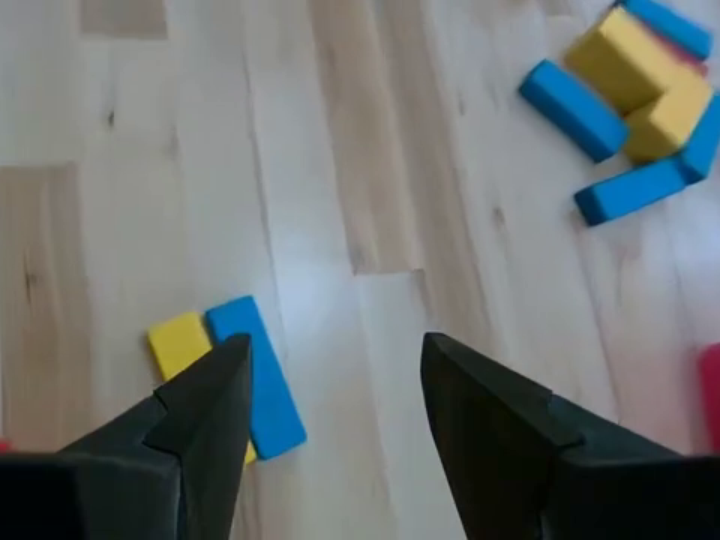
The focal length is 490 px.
Suppose a toss meant for the grainy-faced yellow block at (663, 122) hit the blue block at (554, 90) instead. Did it go wide to the left or right of the target, as seen by the camera?
left
Were this image turned on its side clockwise, would the grainy-faced yellow block at (663, 122) be shown above or below the blue block at (554, 90)?
below
